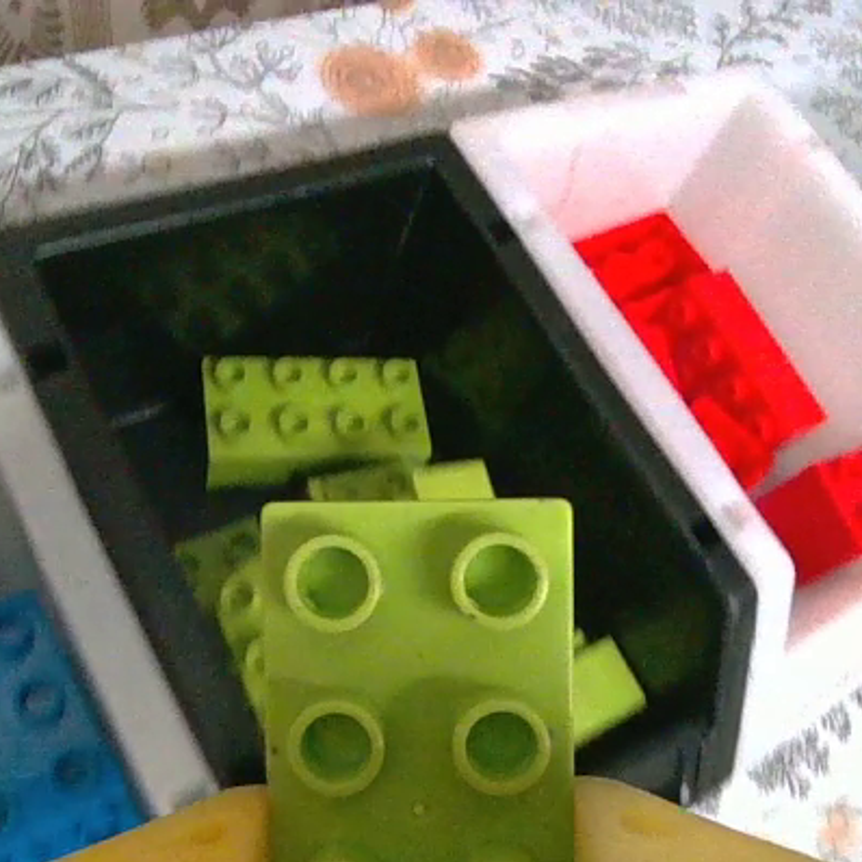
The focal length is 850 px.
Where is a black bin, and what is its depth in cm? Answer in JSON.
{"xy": [360, 217], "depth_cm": 21.7}
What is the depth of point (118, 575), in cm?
15.2
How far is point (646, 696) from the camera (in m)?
0.22
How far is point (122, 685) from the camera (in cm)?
14.5
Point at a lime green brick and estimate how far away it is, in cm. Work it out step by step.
Pixel: (412, 739)
Endpoints: (269, 763), (572, 763)
Size in pixels = 572 - 269 = 303 px
True size ~ 3.0 cm
Depth = focal length * true size / size in pixels = 850 * 3.0 / 303 = 8.4 cm
